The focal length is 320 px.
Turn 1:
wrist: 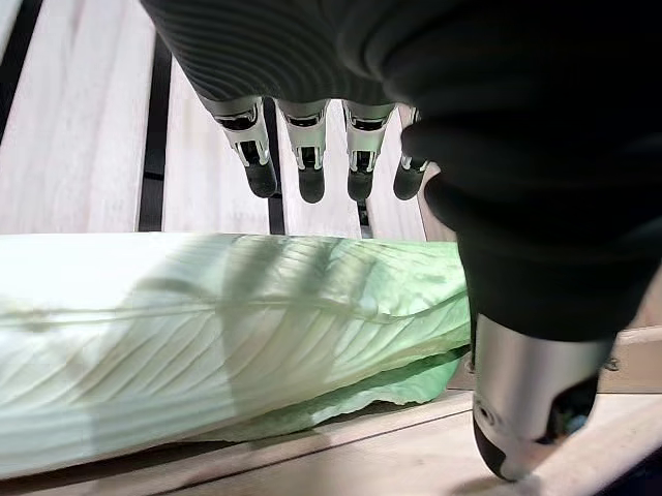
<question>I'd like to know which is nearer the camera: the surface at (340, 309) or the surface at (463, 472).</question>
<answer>the surface at (463, 472)</answer>
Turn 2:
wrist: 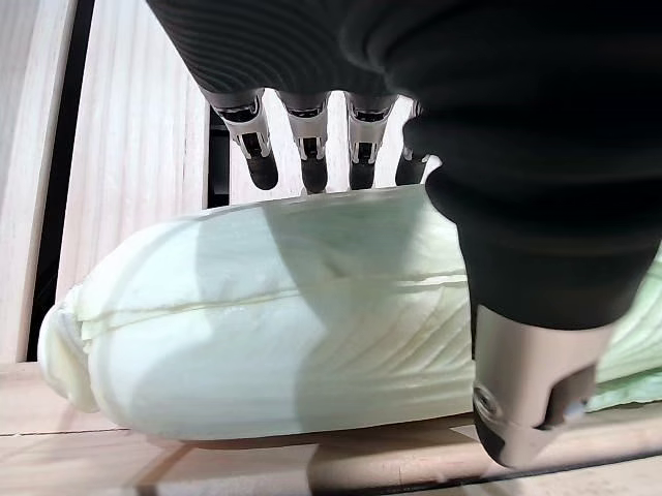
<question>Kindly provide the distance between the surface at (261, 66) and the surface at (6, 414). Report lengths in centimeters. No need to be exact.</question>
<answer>around 14 centimetres</answer>
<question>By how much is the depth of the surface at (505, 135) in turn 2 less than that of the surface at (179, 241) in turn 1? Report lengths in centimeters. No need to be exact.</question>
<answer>7 centimetres</answer>
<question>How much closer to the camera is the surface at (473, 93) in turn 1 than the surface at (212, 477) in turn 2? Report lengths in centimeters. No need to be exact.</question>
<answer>4 centimetres</answer>
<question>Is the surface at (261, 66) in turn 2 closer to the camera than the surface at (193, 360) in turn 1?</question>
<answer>yes</answer>
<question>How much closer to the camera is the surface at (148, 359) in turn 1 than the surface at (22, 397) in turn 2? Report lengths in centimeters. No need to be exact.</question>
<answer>2 centimetres</answer>
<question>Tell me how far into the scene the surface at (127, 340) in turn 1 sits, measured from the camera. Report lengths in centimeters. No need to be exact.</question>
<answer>around 9 centimetres</answer>
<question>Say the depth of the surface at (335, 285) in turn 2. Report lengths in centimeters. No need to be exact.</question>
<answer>around 10 centimetres</answer>
